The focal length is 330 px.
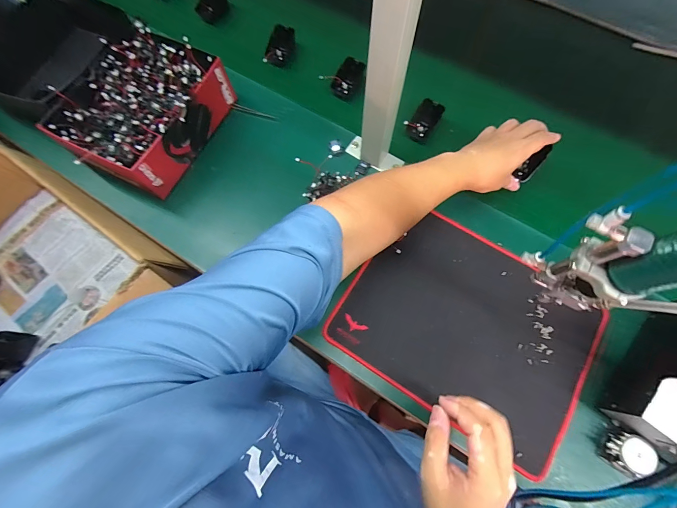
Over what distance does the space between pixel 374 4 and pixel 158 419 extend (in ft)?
1.286

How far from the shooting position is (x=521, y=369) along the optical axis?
0.461m

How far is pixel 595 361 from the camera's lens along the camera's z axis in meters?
0.461

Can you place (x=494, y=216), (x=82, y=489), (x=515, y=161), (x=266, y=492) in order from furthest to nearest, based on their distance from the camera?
(x=494, y=216)
(x=515, y=161)
(x=266, y=492)
(x=82, y=489)

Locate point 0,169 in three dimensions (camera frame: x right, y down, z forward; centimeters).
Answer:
(-53.3, -13.3, 51.6)

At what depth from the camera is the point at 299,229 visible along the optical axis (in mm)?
322

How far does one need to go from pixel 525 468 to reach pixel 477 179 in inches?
14.98

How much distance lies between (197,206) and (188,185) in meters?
0.040

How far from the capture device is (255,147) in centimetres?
58.5

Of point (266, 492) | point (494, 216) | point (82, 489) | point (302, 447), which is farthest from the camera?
point (494, 216)

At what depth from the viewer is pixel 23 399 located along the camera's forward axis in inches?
6.41

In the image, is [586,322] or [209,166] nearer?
[586,322]

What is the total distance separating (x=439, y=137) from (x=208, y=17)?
20.56 inches

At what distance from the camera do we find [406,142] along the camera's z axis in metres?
0.591

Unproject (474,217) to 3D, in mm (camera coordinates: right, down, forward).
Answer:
(221, -59, 534)

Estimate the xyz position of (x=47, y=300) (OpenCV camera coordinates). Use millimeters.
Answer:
(-495, 79, 558)

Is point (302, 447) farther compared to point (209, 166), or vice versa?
point (209, 166)

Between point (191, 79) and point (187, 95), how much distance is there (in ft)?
0.102

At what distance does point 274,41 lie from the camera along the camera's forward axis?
0.619 m

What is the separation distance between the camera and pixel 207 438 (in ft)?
0.633

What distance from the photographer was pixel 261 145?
0.584 metres

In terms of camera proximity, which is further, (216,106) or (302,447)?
(216,106)

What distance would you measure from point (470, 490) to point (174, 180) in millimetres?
577
